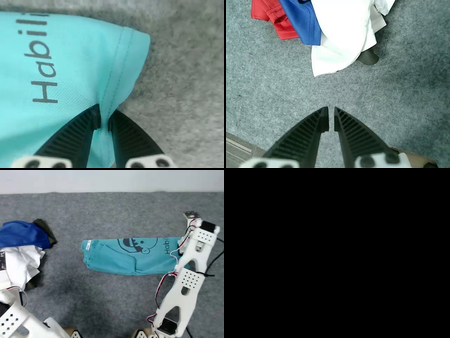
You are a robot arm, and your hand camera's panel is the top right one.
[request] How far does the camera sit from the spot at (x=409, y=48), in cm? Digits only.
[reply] 22.4
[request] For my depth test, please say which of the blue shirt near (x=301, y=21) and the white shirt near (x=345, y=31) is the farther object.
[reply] blue shirt
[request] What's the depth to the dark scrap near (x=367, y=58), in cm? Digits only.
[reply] 18.9
